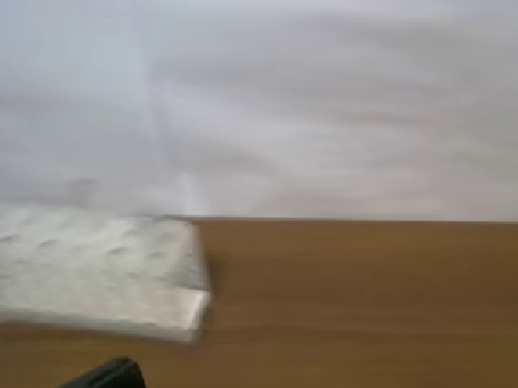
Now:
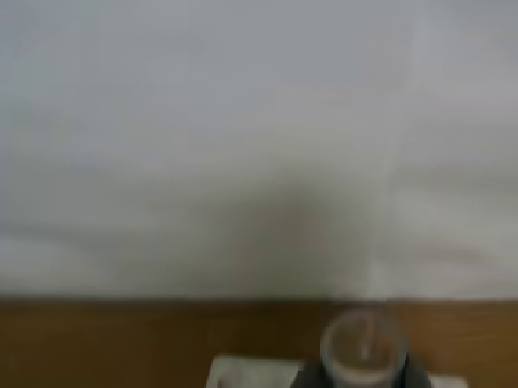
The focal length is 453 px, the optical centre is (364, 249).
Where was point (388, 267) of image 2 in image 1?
[188, 175]
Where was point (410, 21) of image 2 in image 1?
out of view
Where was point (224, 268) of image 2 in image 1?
[48, 175]
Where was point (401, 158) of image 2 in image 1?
[156, 56]
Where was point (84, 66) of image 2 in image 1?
out of view
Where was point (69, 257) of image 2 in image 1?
out of view
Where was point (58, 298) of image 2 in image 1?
out of view
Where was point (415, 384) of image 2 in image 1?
on the gripper
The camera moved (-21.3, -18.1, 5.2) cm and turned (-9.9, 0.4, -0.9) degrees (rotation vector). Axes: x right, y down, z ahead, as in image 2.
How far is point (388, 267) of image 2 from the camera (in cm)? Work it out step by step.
In image 1: (188, 175)
Lens distortion: small
With the camera's turn undone = (188, 175) rotated by (9.9, -0.4, 0.9) degrees = (178, 88)
Parallax in x = 178 − 388 = -210 px
Pixels from centre = 178 − 364 = -186 px
Depth = (focal length × move right − pixels from centre × move ahead) / parallax = (453 × (-21.3) − (-186) × 5.2) / (-210) = (-9648.9 − (-967.2)) / (-210) = -8681.7 / (-210) = 41.3 cm
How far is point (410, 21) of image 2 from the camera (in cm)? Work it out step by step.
In image 1: out of view, so can't triangulate
Depth ≈ 24.4 cm
